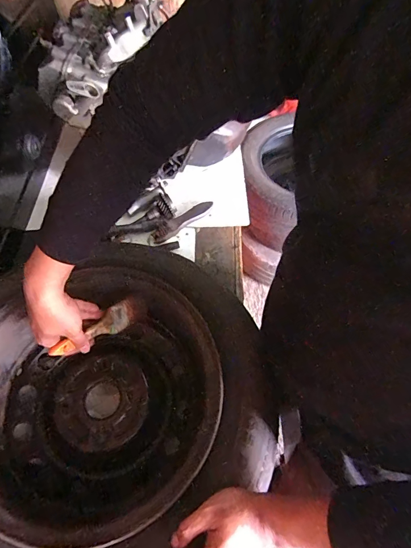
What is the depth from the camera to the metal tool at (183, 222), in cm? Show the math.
Opposite edges: (152, 238), (213, 202)
Actual span parallel to the image plane ≈ 17.7 cm
Apparent span = √((213 − 152)² + (238 − 202)²) = 71 px
Focal length ≈ 360 px
Distance from the camera = focal length × actual span ÷ apparent span = 360 × 17.7 ÷ 71 = 89.7 cm
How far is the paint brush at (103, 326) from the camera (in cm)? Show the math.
Opposite edges: (50, 356), (140, 297)
Actual span parallel to the image plane ≈ 16.7 cm
Apparent span = √((140 − 50)² + (356 − 297)²) = 108 px
Distance from the camera = focal length × actual span ÷ apparent span = 360 × 16.7 ÷ 108 = 55.7 cm
